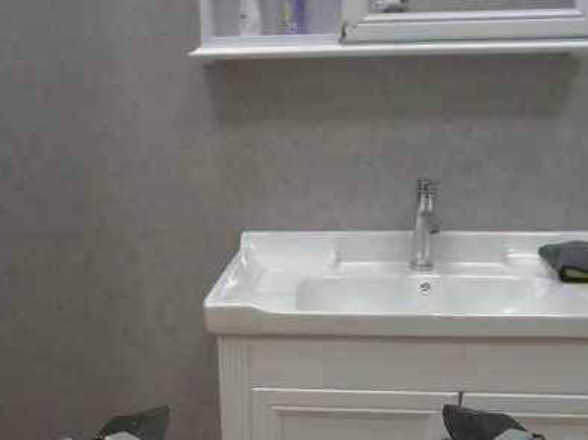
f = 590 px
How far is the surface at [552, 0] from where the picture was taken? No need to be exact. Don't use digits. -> one hundred sixteen centimetres
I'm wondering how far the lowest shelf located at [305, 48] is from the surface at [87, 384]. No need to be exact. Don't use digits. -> ninety-five centimetres
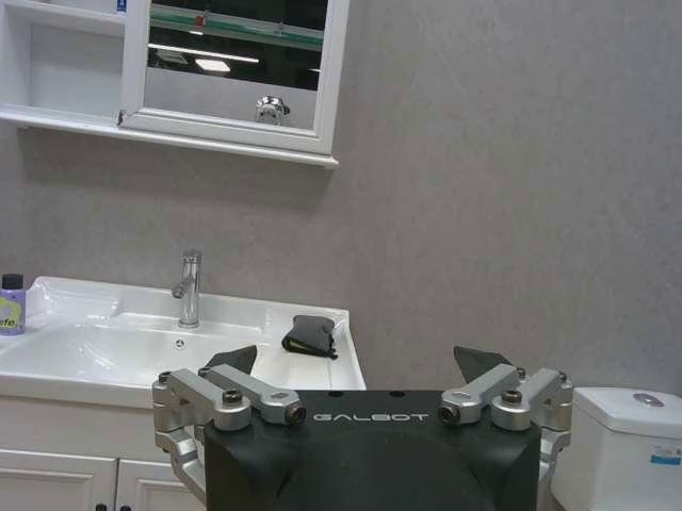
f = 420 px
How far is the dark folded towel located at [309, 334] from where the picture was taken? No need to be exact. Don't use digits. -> ninety-seven centimetres
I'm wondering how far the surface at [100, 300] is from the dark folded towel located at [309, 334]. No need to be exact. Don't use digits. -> fifty-four centimetres
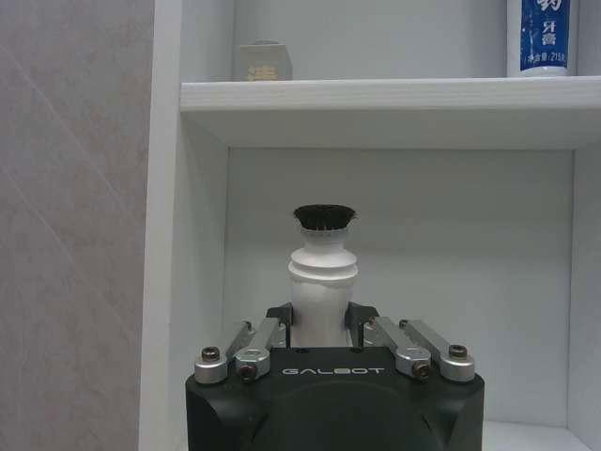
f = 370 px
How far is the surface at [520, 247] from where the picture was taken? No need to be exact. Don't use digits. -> twenty-seven centimetres
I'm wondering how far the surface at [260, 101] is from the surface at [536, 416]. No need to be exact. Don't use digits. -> twenty-nine centimetres
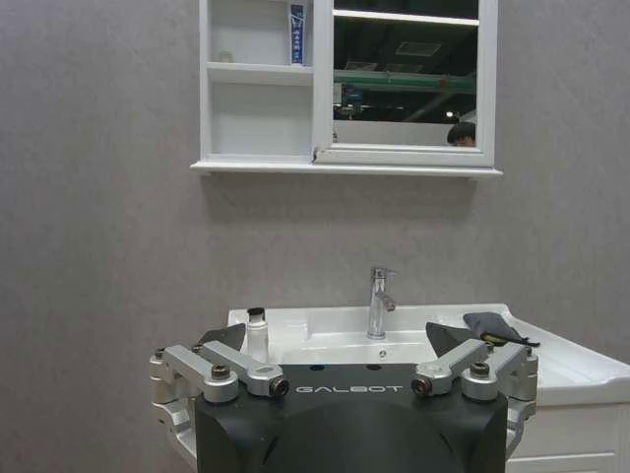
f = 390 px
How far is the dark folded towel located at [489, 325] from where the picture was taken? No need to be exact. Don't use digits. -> ninety-nine centimetres
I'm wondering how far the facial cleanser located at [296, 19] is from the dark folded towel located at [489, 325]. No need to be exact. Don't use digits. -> ninety-three centimetres
